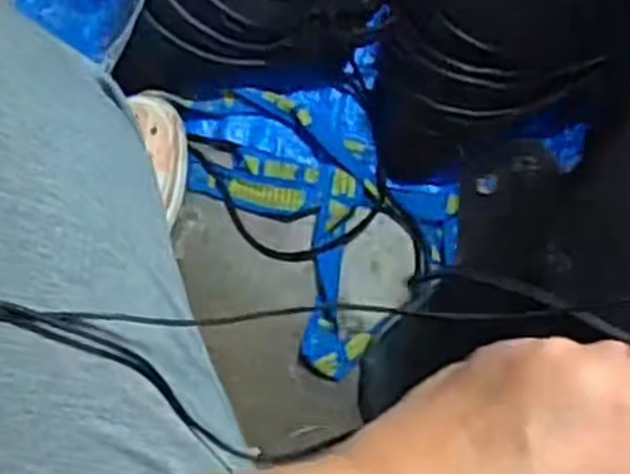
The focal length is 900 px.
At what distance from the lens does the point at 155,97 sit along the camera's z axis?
2.426 ft

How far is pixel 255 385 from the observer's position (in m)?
0.728

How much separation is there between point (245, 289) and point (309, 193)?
9.8cm

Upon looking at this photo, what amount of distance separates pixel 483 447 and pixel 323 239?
530 mm

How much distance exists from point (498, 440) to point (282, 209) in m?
0.541

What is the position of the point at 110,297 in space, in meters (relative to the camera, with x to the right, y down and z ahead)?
(-0.074, 0.022, 0.320)

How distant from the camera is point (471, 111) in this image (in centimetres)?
67.6

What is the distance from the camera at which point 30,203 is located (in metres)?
0.299

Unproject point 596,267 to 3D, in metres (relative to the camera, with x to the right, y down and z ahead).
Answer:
(0.101, 0.012, 0.331)

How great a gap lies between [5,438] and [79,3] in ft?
1.773

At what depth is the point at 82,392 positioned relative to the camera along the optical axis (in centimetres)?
30.1

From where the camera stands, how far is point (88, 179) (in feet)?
1.080

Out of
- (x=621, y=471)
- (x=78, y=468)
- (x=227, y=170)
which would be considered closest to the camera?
(x=621, y=471)

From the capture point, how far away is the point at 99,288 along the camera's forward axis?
316 mm

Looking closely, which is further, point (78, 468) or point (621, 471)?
point (78, 468)

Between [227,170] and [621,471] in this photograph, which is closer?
[621,471]

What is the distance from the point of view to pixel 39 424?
0.942 ft

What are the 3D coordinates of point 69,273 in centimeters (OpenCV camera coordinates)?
(-8.5, 1.3, 30.6)

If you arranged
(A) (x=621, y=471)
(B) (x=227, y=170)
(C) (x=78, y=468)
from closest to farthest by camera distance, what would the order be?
(A) (x=621, y=471) → (C) (x=78, y=468) → (B) (x=227, y=170)

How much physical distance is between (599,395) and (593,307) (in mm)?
93

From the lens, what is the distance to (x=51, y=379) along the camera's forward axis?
0.960 feet

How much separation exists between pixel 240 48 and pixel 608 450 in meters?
0.590
